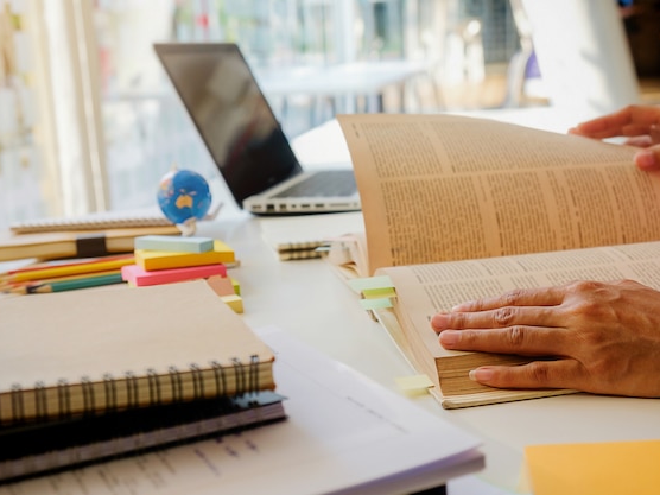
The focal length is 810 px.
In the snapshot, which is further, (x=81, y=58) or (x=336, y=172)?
(x=81, y=58)

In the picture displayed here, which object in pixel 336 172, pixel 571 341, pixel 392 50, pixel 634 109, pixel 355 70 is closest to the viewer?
pixel 571 341

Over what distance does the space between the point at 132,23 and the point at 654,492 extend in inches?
149

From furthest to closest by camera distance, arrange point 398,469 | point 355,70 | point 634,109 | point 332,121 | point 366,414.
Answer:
point 355,70 > point 332,121 > point 634,109 > point 366,414 > point 398,469

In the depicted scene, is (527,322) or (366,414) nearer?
(366,414)

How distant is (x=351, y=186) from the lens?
1.40 m

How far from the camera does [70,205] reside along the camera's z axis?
285 cm

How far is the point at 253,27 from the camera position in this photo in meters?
5.60

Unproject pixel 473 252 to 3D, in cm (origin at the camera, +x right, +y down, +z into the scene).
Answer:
(15, 0, 84)

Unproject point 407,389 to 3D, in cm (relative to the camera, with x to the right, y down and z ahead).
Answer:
(6, 11, 60)

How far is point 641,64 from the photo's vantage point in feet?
36.2

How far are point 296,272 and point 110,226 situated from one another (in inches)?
10.8

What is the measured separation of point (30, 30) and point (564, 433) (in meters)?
2.58

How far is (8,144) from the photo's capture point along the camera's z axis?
2616 mm

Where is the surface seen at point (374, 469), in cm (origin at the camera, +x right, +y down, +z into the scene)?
(2, 11, 40)

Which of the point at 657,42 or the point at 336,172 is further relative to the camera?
the point at 657,42

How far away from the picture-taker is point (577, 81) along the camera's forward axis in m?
2.44

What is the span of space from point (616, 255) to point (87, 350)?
545 mm

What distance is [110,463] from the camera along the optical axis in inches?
16.7

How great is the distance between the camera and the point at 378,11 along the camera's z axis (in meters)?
9.60

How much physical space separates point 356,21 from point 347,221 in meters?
7.17

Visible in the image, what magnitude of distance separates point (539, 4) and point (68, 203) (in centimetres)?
172

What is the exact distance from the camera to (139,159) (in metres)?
3.98
